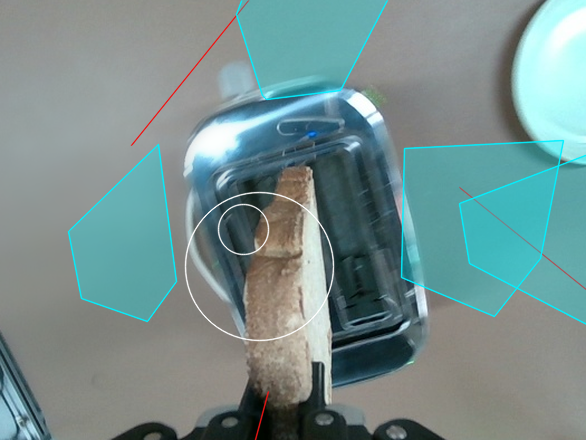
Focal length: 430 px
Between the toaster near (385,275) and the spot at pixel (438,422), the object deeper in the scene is the spot at pixel (438,422).
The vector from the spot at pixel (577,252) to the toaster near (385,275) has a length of 0.324 metres.
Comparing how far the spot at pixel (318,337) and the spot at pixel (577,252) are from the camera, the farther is the spot at pixel (577,252).
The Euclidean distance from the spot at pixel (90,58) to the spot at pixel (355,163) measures 0.335 metres.
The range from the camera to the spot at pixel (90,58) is 0.474 metres.
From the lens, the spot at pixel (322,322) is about 0.178 metres away.
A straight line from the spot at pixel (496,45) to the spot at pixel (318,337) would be 0.428 metres long.
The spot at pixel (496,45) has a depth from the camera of 0.453 metres.
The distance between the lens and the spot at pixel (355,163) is 0.313 metres.
